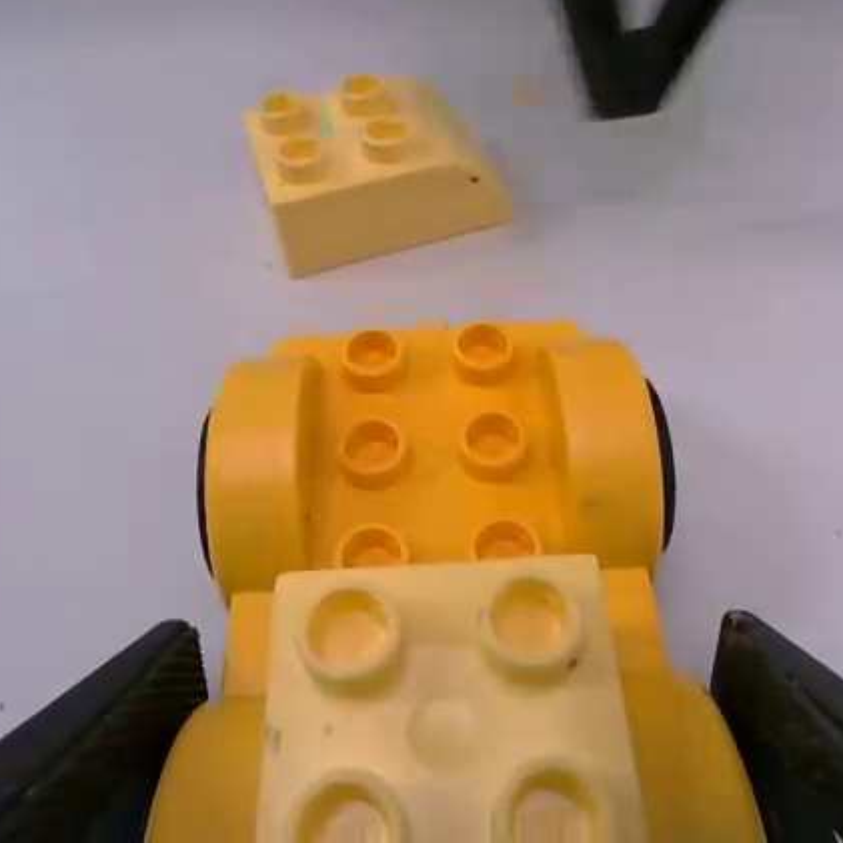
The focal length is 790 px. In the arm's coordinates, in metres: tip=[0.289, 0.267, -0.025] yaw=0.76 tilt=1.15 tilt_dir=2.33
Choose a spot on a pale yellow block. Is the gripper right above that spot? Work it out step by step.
Pale yellow block: at (445, 733)
Going straight down, the gripper lands at: (456, 659)
Gap right in the image ≈ 0.000 m
Gap up in the image ≈ -0.015 m
Image right, in the arm's axes = (cos(yaw), sin(yaw)) = (cos(0.76), sin(0.76)) = (0.725, 0.689)
Image up, in the arm's axes = (-sin(yaw), cos(yaw)) = (-0.689, 0.725)
Move = gap right · image right + gap up · image up = 0.000 · (0.725, 0.689) + (-0.015) · (-0.689, 0.725) = (0.010, -0.011) m
New position = tip + move = (0.289, 0.267) + (0.010, -0.011) = (0.299, 0.256) m
Distance to move = √(0.010² + (-0.011)²) = 0.015 m
Lined up (within 0.02 m)? 0.015 < 0.02, so yes
